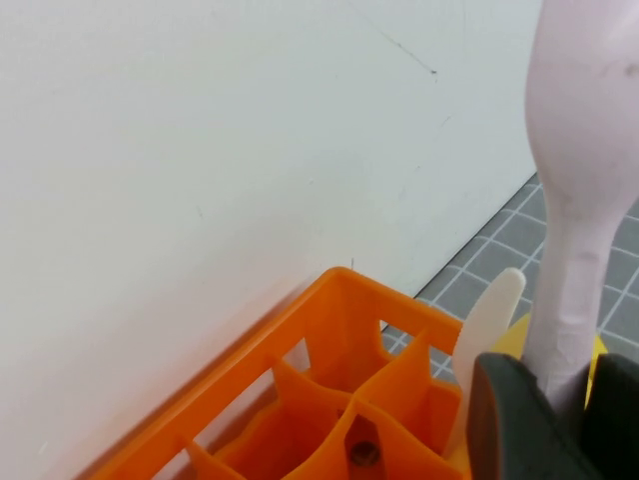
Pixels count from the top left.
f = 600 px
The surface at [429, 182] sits 18.8 inches from the camera.
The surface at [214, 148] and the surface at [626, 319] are 14.9 inches apart.
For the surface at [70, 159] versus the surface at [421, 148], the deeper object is the surface at [421, 148].
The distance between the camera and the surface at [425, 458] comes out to 10.6 inches.
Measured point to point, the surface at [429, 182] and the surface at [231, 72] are 9.2 inches apart.
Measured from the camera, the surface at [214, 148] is 11.5 inches away.
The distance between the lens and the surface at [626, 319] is 19.5 inches.
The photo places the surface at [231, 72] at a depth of 11.3 inches.
